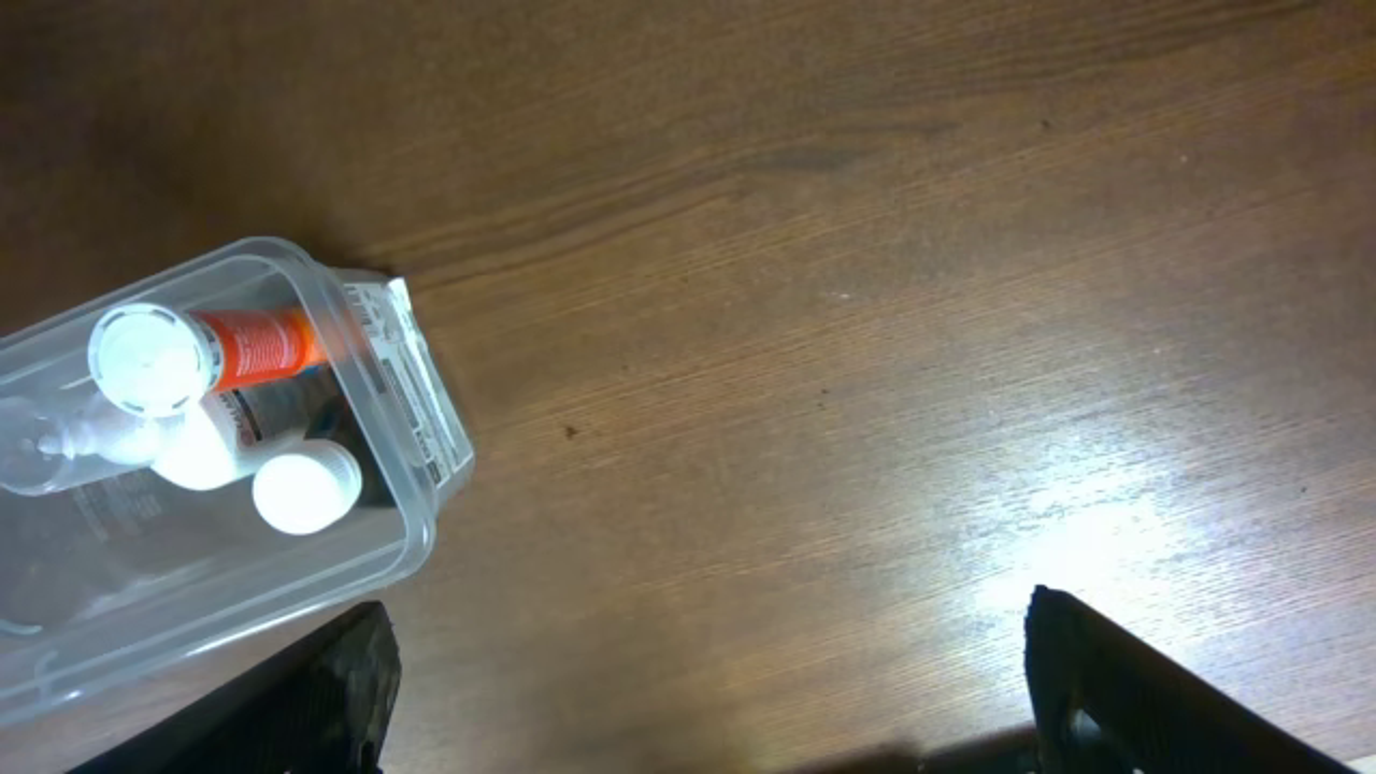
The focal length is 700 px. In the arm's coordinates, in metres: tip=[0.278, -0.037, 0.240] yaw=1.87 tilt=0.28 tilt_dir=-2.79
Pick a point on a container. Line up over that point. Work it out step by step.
Container: pixel (151, 570)
Where the gripper would land: (691, 378)
Offset right in the picture ≈ -0.287 m
Offset up in the picture ≈ -0.107 m
Picture right, in the arm's axes = (cos(yaw), sin(yaw)) = (cos(1.87), sin(1.87)) = (-0.295, 0.956)
Picture up, in the arm's axes = (-sin(yaw), cos(yaw)) = (-0.956, -0.295)
Move = offset right × picture right + offset up × picture up = -0.287 × (-0.295, 0.956) + (-0.107) × (-0.956, -0.295) = (0.187, -0.243) m
New position = tip + move = (0.278, -0.037) + (0.187, -0.243) = (0.465, -0.280) m
Distance to move = √(0.187² + (-0.243)²) = 0.307 m
Lined up already (within 0.02 m)? 0.307 ≥ 0.02, so no
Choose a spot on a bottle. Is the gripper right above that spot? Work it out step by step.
Bottle: pixel (168, 355)
Where the gripper would land: (691, 378)
Offset right in the picture ≈ -0.154 m
Offset up in the picture ≈ 0.026 m
Picture right, in the arm's axes = (cos(yaw), sin(yaw)) = (cos(1.87), sin(1.87)) = (-0.295, 0.956)
Picture up, in the arm's axes = (-sin(yaw), cos(yaw)) = (-0.956, -0.295)
Move = offset right × picture right + offset up × picture up = -0.154 × (-0.295, 0.956) + 0.026 × (-0.956, -0.295) = (0.021, -0.155) m
New position = tip + move = (0.278, -0.037) + (0.021, -0.155) = (0.299, -0.192) m
Distance to move = √(0.021² + (-0.155)²) = 0.156 m
Lined up (within 0.02 m)? 0.156 ≥ 0.02, so no
